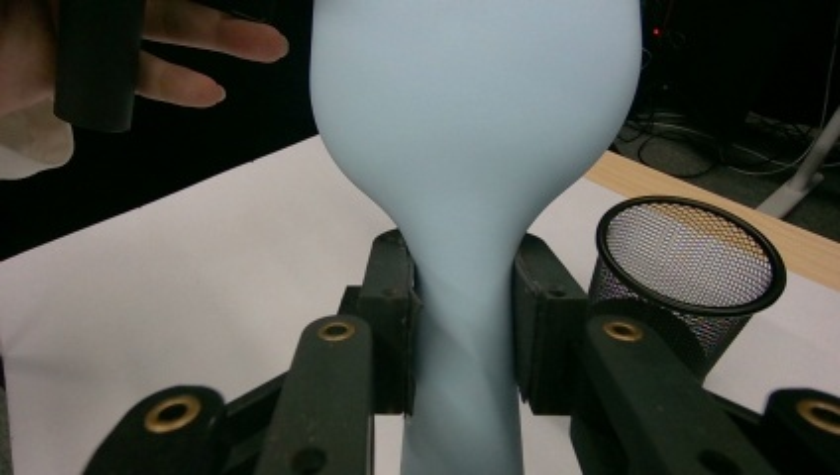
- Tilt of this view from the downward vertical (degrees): 48
